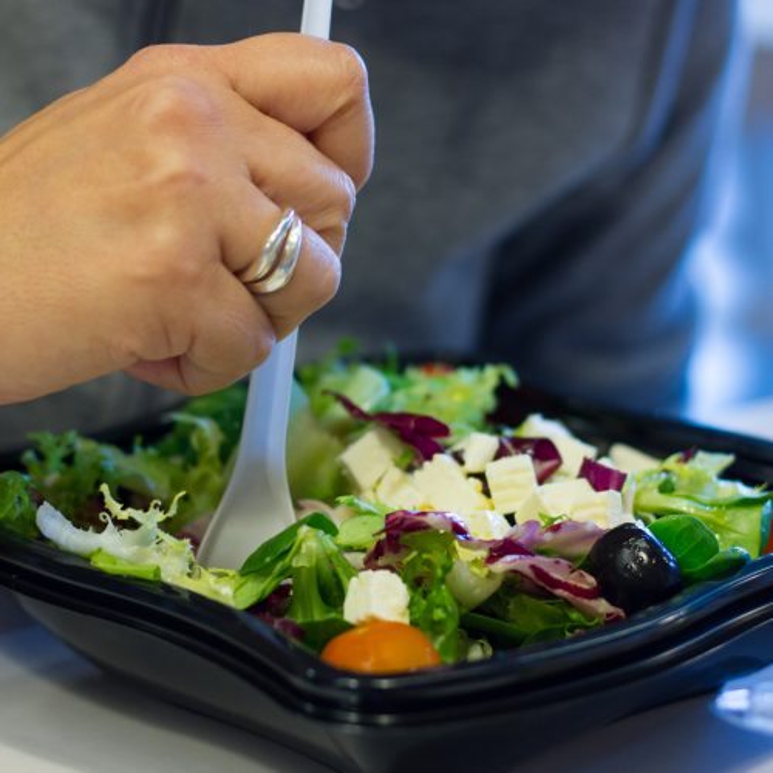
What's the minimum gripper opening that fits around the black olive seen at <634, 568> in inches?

0.7in.

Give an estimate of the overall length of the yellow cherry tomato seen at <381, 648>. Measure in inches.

1.0in.

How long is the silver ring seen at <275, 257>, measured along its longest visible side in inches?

0.8in.

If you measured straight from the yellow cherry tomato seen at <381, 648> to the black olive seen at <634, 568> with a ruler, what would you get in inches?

2.7in.

